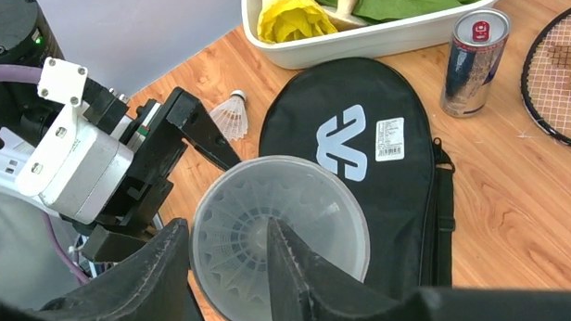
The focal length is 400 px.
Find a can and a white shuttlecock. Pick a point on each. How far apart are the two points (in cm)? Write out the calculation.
Can: pixel (482, 28), depth ~ 40.4 cm
White shuttlecock: pixel (228, 114), depth ~ 60.6 cm
Gap across the image ~ 26.7 cm
Depth gap = 60.6 - 40.4 = 20.2 cm
Straight-line distance = sqrt(gap across the image**2 + depth gap**2) = sqrt(26.7**2 + 20.2**2) = 33.5 cm
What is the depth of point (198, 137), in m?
0.248
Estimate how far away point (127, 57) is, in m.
0.740
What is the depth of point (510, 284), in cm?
41.2
